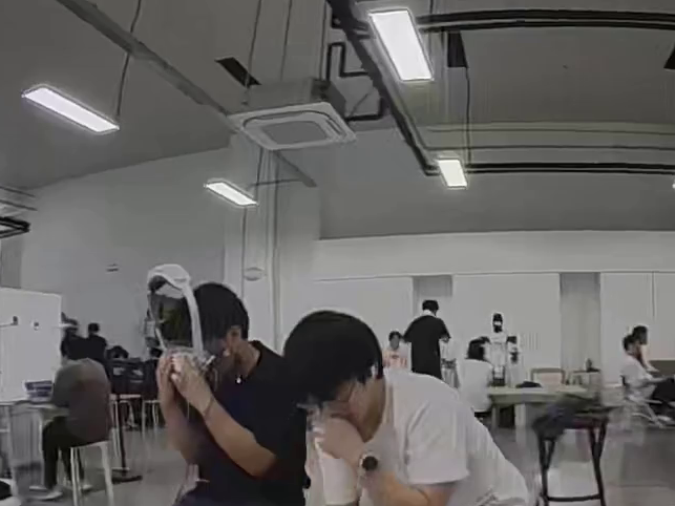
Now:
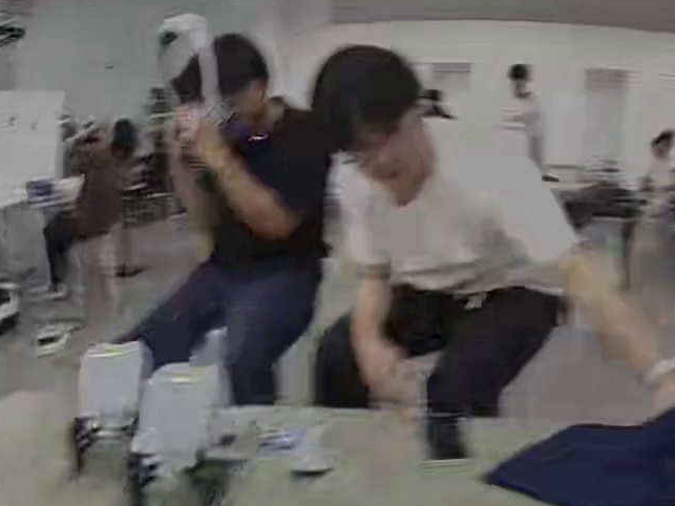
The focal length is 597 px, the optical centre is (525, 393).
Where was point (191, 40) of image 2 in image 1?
[178, 288]
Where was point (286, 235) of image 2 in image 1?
[264, 471]
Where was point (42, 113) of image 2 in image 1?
[44, 315]
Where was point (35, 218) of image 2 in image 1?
[35, 419]
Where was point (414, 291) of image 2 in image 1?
out of view
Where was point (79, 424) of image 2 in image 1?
out of view
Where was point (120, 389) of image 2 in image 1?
out of view
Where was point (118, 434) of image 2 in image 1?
out of view
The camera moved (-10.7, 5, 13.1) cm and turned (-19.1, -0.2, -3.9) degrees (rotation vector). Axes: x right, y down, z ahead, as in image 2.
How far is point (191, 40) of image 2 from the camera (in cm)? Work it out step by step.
In image 1: (178, 288)
Lens distortion: too large to triangulate
Depth by eye ≈ 115.6 cm
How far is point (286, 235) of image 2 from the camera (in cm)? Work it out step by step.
In image 1: (264, 471)
Lens distortion: too large to triangulate
Depth by eye ≈ 143.8 cm
